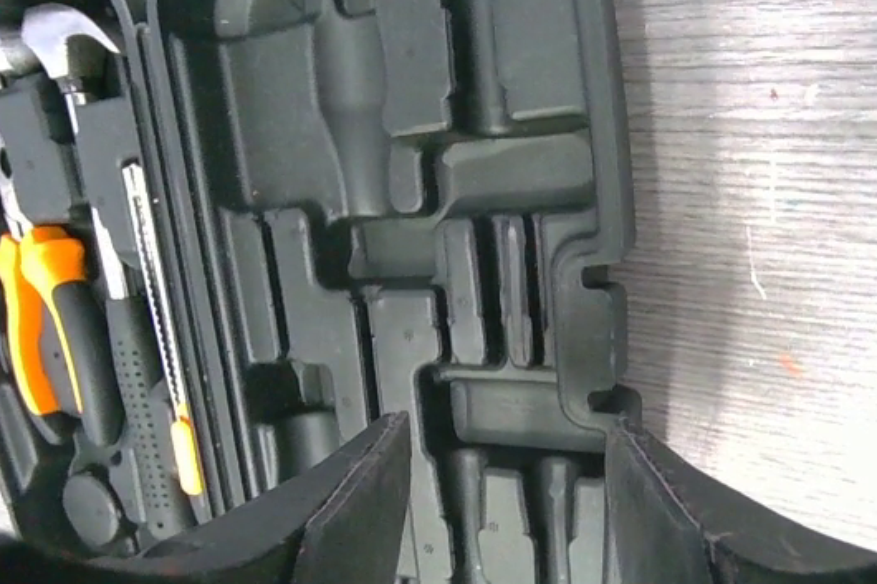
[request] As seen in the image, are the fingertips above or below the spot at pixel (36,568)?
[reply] Above
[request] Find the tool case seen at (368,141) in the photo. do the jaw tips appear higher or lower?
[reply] Lower
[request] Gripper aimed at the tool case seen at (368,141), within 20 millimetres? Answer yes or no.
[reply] No
